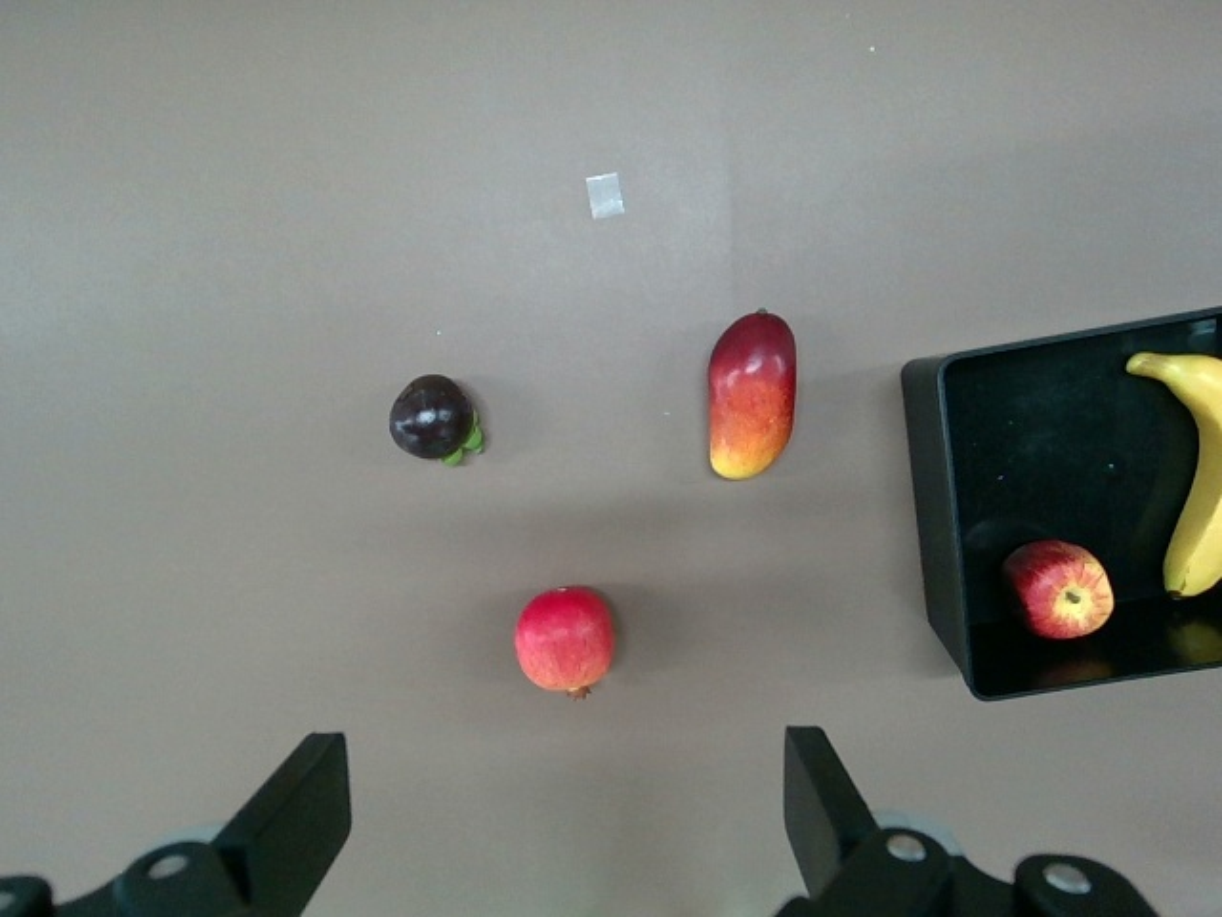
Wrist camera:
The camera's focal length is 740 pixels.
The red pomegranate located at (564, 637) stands 6.8 cm high.
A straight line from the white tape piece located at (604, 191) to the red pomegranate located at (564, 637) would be 32.9 cm long.
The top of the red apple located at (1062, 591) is 6.5 cm above the tabletop.
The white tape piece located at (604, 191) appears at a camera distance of 54.6 cm.
